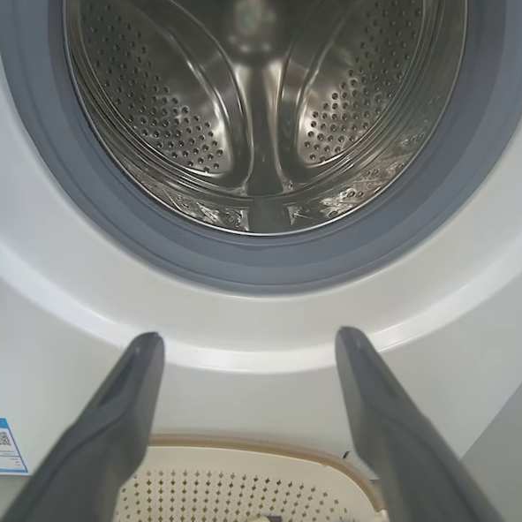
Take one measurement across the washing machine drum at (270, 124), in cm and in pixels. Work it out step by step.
True size ≈ 31.7 cm
Edges: (25, 124), (515, 124)
Size in pixels = 515 − 25 = 490 px
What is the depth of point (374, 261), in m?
0.354
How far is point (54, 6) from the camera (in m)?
0.239
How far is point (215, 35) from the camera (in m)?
0.538
